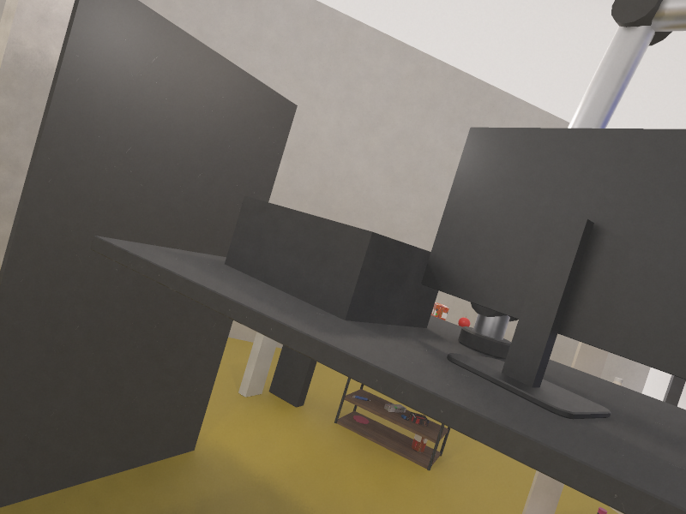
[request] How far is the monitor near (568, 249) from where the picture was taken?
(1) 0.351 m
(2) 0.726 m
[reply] 2
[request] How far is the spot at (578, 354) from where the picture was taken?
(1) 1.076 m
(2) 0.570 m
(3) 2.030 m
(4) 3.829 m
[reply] 3
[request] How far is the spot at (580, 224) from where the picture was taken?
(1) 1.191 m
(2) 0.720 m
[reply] 2
